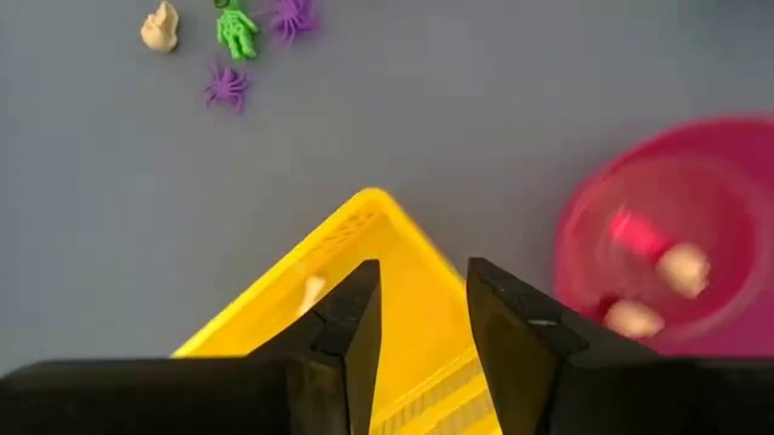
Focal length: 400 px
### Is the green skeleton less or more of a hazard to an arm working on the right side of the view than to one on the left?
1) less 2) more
1) less

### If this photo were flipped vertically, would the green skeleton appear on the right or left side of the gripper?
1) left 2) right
1) left

